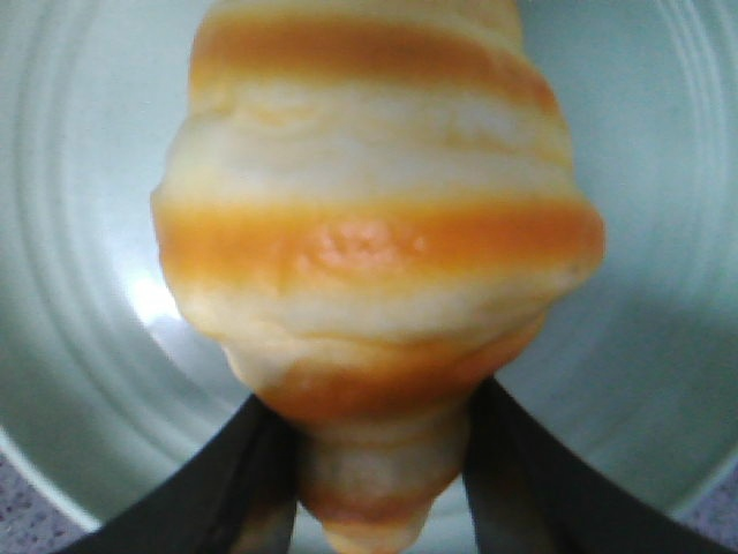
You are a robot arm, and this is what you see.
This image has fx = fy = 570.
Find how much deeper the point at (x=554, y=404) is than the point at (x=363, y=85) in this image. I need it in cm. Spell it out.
Six centimetres.
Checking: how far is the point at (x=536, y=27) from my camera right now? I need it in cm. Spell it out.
Thirteen centimetres.
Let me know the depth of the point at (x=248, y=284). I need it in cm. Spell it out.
Nine centimetres.
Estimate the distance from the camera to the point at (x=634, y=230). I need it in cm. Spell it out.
Fourteen centimetres.
